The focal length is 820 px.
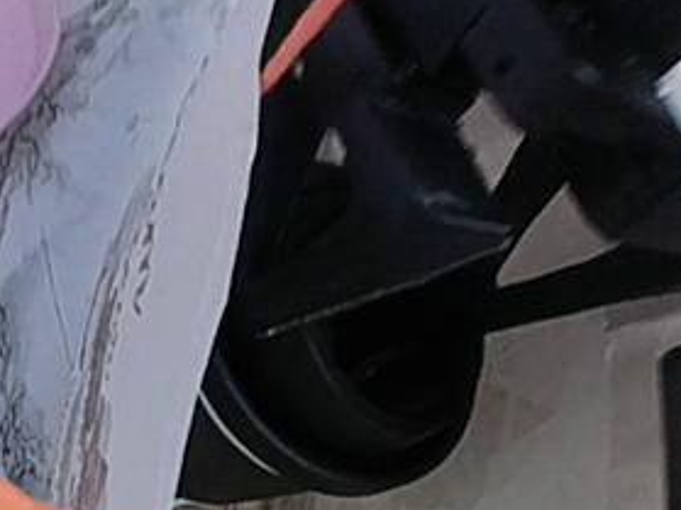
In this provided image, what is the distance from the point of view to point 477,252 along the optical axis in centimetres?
13.0

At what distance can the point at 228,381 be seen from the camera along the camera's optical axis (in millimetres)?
177

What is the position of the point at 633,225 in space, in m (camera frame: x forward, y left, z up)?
(0.138, -0.051, 0.006)

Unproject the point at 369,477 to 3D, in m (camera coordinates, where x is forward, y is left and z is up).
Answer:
(0.190, -0.007, -0.052)

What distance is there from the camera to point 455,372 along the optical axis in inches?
8.21

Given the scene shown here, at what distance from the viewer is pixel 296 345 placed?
0.174 metres

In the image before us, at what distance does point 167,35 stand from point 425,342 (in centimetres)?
36.2

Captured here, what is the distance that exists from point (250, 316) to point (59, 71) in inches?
14.50

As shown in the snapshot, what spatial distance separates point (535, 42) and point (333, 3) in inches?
1.57

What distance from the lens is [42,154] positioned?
45.6 centimetres

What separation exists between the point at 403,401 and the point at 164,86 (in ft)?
1.123

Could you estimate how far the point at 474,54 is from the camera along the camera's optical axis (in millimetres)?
120

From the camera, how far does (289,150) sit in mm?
163

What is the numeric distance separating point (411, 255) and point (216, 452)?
92 mm

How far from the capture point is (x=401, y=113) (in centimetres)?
13.2

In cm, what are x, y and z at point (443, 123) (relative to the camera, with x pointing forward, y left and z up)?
(13.4, -1.7, 2.2)

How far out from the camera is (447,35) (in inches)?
4.87

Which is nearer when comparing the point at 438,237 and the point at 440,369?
the point at 438,237

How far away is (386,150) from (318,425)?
0.252 ft
